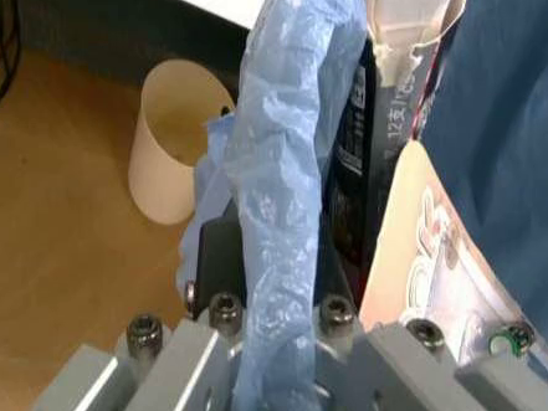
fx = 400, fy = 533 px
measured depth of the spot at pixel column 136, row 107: 107.3 cm.
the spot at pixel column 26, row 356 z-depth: 73.6 cm.
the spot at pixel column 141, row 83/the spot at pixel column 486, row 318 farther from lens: The spot at pixel column 141, row 83.
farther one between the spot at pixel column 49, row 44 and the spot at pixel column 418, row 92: The spot at pixel column 49, row 44.
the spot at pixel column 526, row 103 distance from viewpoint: 19.0 cm.
